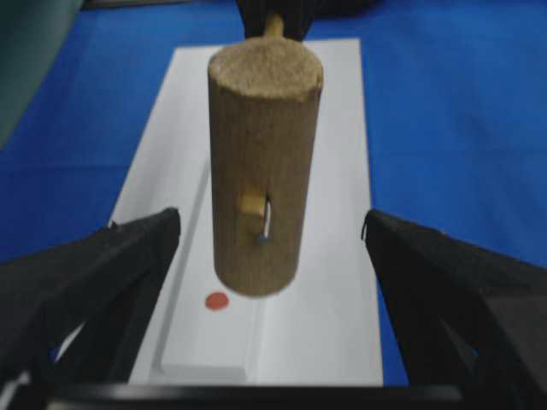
- sensor-to-point at (x=276, y=101) distance (inches): 7.3
- sensor-to-point at (x=497, y=322) distance (inches): 3.5
- the point at (x=351, y=265) depth value (inches): 15.8
- depth to the point at (x=197, y=321) (inches): 14.0
- distance from camera to the point at (x=159, y=319) (inches): 15.0
- farther item, the point at (x=42, y=317) vs the point at (x=332, y=297): point at (x=332, y=297)
- range the point at (x=332, y=297) to the point at (x=351, y=265) (inches): 1.3
